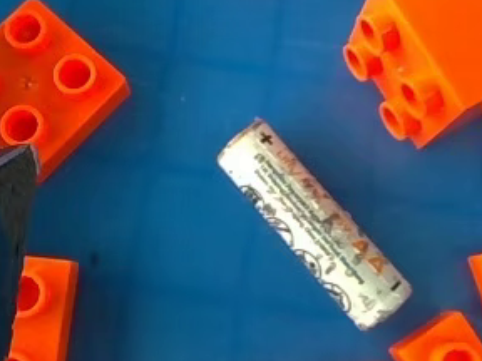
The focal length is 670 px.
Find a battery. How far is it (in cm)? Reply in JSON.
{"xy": [367, 286], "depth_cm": 13.0}
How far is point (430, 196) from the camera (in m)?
0.14
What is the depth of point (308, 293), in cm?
13.9
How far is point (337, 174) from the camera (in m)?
0.15
